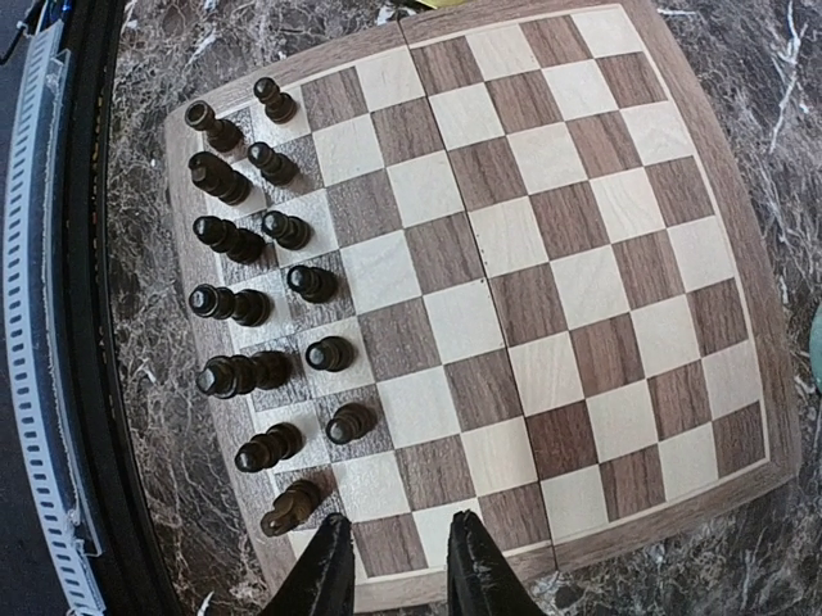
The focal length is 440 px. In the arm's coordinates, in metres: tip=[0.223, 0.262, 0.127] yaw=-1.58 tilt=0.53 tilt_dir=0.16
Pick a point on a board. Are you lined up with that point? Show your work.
Board: at (518, 191)
Spot straight below the gripper: (422, 445)
Offset right in the picture ≈ 0.043 m
Offset up in the picture ≈ 0.109 m
Picture right, in the arm's axes = (cos(yaw), sin(yaw)) = (cos(-1.58), sin(-1.58)) = (-0.009, -1.000)
Picture up, in the arm's axes = (-sin(yaw), cos(yaw)) = (1.000, -0.009)
Move = offset right × picture right + offset up × picture up = 0.043 × (-0.009, -1.000) + 0.109 × (1.000, -0.009) = (0.109, -0.044) m
Target = tip + move = (0.223, 0.262) + (0.109, -0.044) = (0.332, 0.218) m
Length of the move = √(0.109² + (-0.044)²) = 0.118 m
Lined up (within 0.02 m)? 0.118 ≥ 0.02, so no
